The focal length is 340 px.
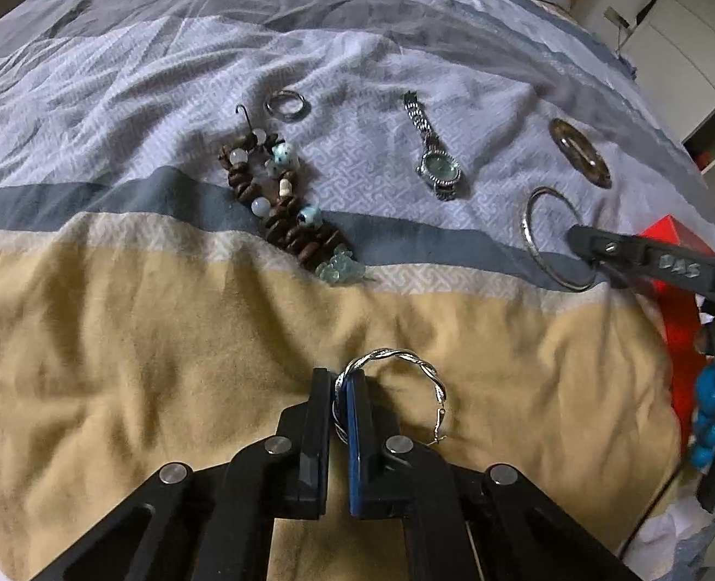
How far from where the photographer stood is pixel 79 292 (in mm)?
98

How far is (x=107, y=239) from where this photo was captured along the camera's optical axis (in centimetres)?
10.6

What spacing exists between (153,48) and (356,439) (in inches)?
10.24

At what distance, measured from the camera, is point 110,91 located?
13.4 centimetres

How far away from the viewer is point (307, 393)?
11.0 centimetres

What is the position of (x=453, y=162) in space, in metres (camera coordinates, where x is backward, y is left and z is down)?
(-0.175, -0.055, -0.072)

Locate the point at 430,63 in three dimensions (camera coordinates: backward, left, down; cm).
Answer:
(-21.6, -5.9, -17.6)

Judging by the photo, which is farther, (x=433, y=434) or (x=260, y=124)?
(x=260, y=124)

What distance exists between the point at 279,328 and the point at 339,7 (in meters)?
0.303

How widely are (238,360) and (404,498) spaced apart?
71 millimetres

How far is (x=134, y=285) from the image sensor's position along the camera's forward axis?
0.105 metres

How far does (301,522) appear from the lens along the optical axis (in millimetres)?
92

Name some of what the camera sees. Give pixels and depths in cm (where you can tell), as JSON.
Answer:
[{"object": "watch", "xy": [440, 166], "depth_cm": 17.2}, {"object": "twisted silver hoop", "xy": [407, 373]}, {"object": "striped cover", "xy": [112, 330], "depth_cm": 9.8}]

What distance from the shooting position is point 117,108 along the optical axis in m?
0.127

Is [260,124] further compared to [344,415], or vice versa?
[260,124]

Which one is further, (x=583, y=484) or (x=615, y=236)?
(x=615, y=236)

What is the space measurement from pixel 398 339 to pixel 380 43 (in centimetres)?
22.4

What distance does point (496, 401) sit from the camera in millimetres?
126
